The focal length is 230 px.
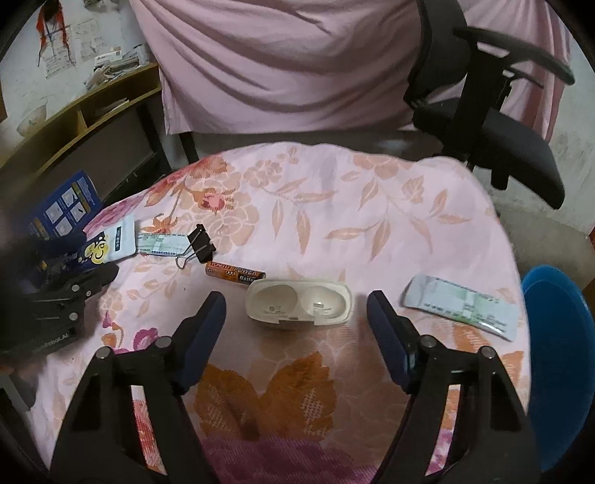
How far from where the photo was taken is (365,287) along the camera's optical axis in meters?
0.127

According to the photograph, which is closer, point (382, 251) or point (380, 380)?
point (380, 380)

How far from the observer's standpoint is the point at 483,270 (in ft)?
0.348

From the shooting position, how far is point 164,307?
130 mm

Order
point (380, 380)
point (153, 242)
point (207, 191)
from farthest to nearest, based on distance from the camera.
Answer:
point (207, 191), point (153, 242), point (380, 380)

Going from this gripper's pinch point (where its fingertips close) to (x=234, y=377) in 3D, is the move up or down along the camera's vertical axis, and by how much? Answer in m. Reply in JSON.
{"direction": "down", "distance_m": 0.033}

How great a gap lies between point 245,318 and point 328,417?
0.071 metres

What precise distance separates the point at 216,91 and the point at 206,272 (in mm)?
964

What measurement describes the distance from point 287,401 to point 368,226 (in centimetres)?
11.8

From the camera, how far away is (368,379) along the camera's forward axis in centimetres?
9.0

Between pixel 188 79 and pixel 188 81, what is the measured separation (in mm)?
11

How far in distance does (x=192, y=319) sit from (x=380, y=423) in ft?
0.315

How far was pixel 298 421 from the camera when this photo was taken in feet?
0.257

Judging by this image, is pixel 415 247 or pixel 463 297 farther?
pixel 415 247

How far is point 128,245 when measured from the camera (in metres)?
0.153

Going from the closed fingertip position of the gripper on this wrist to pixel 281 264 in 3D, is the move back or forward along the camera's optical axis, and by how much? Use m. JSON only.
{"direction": "forward", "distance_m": 0.019}

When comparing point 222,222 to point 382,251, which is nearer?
point 382,251

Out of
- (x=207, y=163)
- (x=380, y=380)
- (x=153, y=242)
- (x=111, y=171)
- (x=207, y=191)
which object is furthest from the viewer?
(x=111, y=171)

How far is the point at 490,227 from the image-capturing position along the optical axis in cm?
12.2

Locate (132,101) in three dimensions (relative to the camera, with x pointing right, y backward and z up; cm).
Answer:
(-70.4, -67.9, 59.3)

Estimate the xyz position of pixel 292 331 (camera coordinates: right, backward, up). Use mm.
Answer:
(-1, -115, -50)

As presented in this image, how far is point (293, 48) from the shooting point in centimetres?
62.8

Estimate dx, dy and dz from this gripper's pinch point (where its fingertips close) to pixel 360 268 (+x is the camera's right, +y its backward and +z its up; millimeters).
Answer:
(40, -6, 18)

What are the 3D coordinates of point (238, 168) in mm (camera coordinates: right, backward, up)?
(-52, -206, 65)

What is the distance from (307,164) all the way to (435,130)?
0.392 meters

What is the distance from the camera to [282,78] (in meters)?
0.729

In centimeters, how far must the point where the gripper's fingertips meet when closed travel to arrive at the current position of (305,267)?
2.4
